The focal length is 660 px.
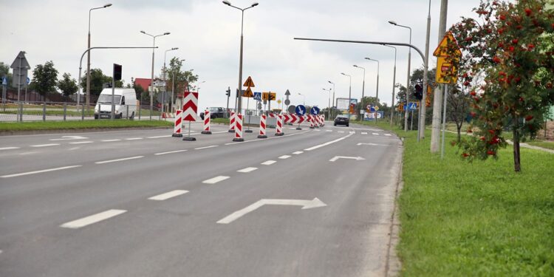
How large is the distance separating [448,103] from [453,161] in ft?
60.0

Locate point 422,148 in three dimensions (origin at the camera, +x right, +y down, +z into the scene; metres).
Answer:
(5.14, 0.36, 23.28)

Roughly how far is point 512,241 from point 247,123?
5352 centimetres

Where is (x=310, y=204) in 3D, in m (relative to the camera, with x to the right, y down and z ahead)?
(0.47, 0.92, 9.27)

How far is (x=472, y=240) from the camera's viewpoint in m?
6.37

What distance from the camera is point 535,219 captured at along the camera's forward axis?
7.84 m

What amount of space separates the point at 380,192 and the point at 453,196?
1.59 m

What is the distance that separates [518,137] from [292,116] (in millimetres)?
48232

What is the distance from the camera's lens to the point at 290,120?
188 feet

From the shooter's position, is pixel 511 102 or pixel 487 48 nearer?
pixel 511 102

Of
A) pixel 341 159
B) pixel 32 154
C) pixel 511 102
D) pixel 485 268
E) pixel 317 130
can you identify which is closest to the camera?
pixel 485 268

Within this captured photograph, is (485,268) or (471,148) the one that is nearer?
(485,268)

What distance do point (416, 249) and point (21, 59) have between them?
89.3 ft

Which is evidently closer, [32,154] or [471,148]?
[471,148]

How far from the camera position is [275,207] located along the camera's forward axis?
8766mm

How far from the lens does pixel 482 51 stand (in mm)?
10680

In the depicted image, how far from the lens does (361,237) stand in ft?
22.9

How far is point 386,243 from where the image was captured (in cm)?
663

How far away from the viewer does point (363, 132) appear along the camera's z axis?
51000 mm

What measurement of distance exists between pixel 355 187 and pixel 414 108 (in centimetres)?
3450

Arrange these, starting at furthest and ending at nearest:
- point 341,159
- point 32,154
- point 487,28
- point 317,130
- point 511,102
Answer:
point 317,130 > point 341,159 > point 32,154 > point 487,28 > point 511,102

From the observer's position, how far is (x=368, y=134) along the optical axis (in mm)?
47125

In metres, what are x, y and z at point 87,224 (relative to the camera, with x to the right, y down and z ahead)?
(-2.00, 0.90, 6.96)
